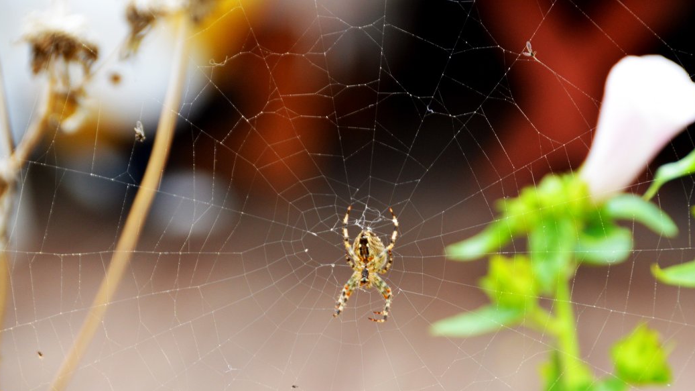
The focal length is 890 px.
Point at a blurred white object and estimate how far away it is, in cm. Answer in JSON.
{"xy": [638, 120], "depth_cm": 23.2}
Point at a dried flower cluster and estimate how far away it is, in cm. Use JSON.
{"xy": [63, 60], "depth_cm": 28.8}
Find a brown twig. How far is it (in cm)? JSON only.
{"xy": [134, 216], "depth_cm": 28.4}
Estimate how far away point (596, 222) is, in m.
0.280
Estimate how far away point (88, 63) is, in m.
0.293
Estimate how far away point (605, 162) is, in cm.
24.4
